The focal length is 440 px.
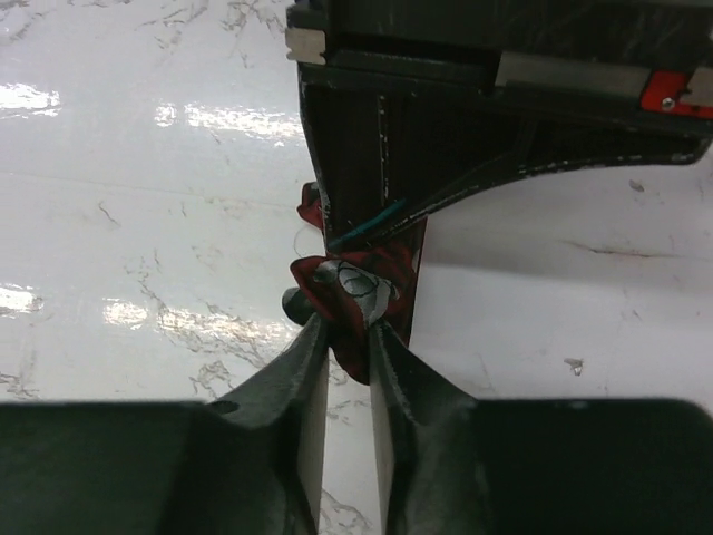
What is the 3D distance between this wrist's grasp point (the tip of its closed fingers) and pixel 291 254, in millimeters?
62

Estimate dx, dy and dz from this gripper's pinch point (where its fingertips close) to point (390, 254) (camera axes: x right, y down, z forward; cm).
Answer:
(1.6, -2.6, 2.0)

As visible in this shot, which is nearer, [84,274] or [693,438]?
[693,438]

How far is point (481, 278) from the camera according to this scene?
19.6 cm

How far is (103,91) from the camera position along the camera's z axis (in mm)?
200

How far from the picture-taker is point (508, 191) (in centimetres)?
19.5

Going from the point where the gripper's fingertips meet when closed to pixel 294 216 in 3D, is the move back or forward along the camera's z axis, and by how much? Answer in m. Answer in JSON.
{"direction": "forward", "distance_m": 0.049}

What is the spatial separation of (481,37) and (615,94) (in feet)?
0.100

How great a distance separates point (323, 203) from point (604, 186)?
128 millimetres

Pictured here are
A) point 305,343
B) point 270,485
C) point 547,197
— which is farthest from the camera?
point 547,197

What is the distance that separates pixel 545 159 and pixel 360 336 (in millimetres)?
76

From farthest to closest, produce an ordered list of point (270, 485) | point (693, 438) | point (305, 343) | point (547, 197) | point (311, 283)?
point (547, 197) → point (311, 283) → point (305, 343) → point (270, 485) → point (693, 438)

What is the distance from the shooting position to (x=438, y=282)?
0.645 feet

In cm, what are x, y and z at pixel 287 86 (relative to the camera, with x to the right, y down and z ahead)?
(-3.0, -8.3, 19.7)

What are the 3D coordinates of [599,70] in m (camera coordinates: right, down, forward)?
(0.049, -0.040, 0.087)

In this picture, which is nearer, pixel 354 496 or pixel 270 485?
pixel 270 485

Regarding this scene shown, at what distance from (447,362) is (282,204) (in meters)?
0.103

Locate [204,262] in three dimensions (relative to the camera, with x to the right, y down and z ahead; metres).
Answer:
(-0.069, -0.003, 0.199)

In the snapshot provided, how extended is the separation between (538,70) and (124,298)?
0.624ft

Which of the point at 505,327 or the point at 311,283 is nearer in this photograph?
the point at 311,283

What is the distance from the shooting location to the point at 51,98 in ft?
0.657

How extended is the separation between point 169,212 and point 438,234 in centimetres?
12.3

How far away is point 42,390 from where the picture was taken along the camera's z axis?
0.662ft

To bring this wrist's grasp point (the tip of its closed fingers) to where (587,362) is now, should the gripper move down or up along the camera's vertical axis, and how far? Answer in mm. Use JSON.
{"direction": "down", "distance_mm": 22}

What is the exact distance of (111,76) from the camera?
0.199 metres

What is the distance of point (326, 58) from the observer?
102 millimetres

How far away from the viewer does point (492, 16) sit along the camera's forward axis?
8.3 centimetres
